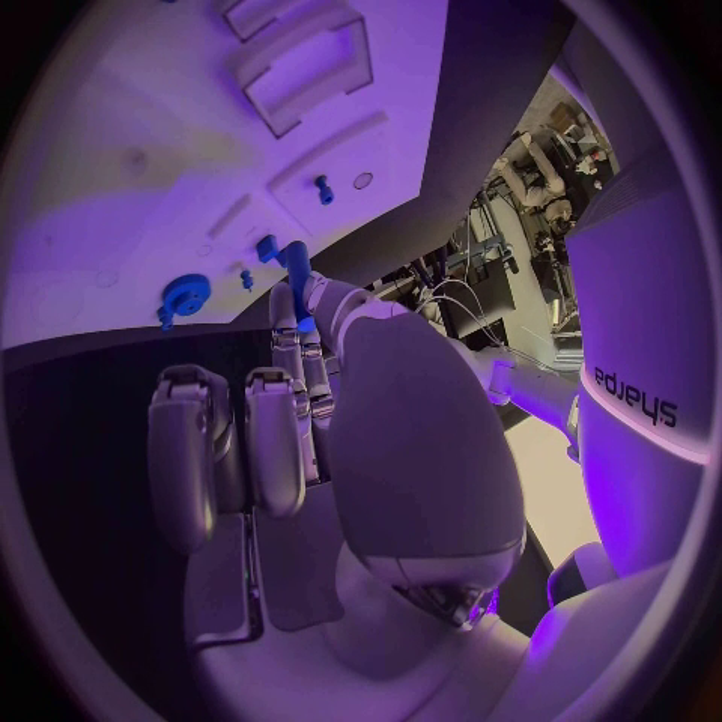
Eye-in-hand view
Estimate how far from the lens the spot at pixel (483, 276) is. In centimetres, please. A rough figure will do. 127 cm from the camera.
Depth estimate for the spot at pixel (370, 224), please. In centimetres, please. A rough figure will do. Approximately 31 cm.
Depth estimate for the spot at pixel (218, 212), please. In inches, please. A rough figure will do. About 5 in.
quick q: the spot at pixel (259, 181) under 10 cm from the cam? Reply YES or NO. NO.
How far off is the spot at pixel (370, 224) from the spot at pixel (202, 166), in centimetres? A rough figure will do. The distance is about 26 cm.
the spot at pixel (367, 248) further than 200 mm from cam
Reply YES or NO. YES.
